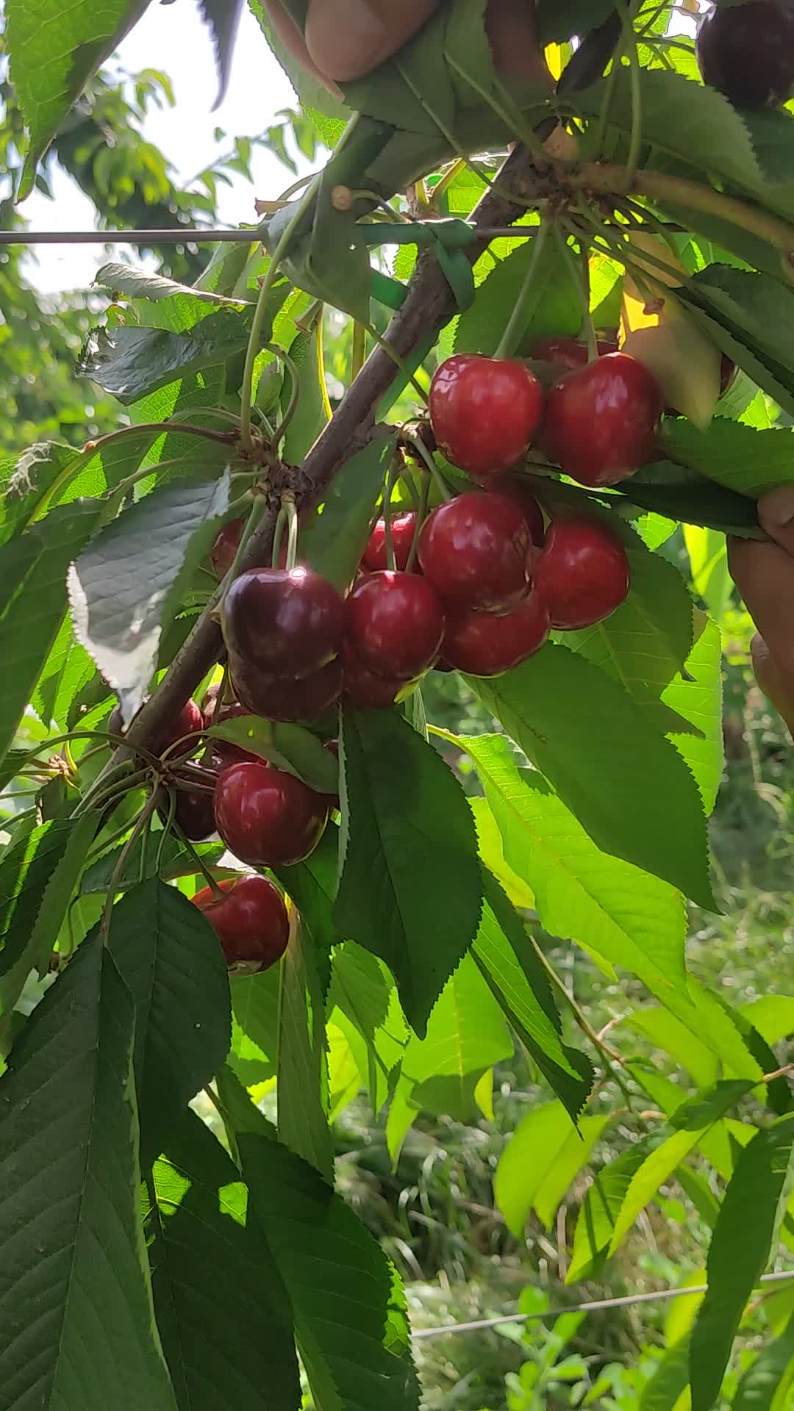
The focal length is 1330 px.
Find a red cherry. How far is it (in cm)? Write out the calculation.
Location: (602, 419)
Endpoints: (573, 477), (634, 358)
Span in pixels = √((634 − 573)² + (477 − 358)²) = 134 px
Actual span ≈ 2.5 cm
Depth = focal length × actual span / span in pixels = 1330 × 2.5 / 134 = 24.8 cm
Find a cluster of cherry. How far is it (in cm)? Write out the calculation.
Location: (412, 605)
Endpoints: (195, 902), (631, 360)
Span in pixels = √((631 − 195)² + (902 − 360)²) = 696 px
Actual span ≈ 13.2 cm
Depth = focal length × actual span / span in pixels = 1330 × 13.2 / 696 = 25.2 cm
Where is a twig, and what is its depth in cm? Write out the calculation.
Location: (338, 436)
Endpoints: (130, 745), (528, 157)
Span in pixels = √((528 − 130)² + (745 − 157)²) = 710 px
Actual span ≈ 15.3 cm
Depth = focal length × actual span / span in pixels = 1330 × 15.3 / 710 = 28.7 cm
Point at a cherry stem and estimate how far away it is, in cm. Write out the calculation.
Location: (263, 312)
Endpoints: (243, 444), (317, 176)
Span in pixels = √((317 − 243)² + (444 − 176)²) = 278 px
Actual span ≈ 5.6 cm
Depth = focal length × actual span / span in pixels = 1330 × 5.6 / 278 = 26.8 cm
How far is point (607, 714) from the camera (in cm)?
28.7
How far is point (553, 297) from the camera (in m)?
0.291
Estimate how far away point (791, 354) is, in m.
0.253
